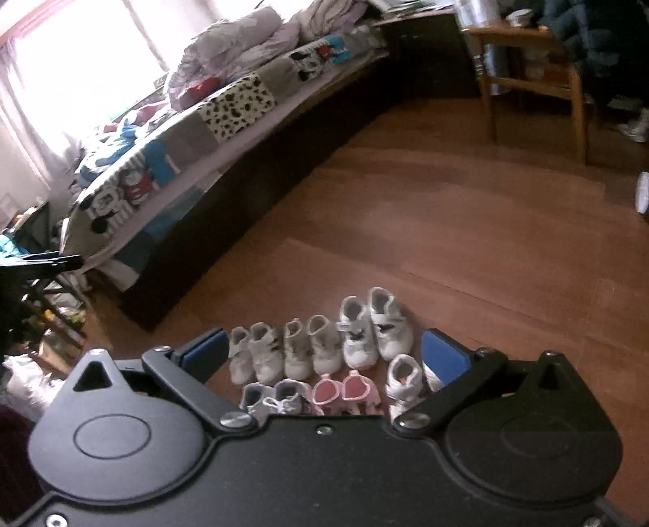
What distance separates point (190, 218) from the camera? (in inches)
Point (190, 218) sits about 38.8in away.
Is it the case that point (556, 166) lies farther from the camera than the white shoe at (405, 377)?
Yes
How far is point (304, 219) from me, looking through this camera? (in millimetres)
I'd say 1064mm.
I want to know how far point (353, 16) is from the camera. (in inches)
I'd say 50.6in.
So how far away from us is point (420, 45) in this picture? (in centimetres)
About 114.5cm from the camera.
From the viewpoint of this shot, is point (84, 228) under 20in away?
No
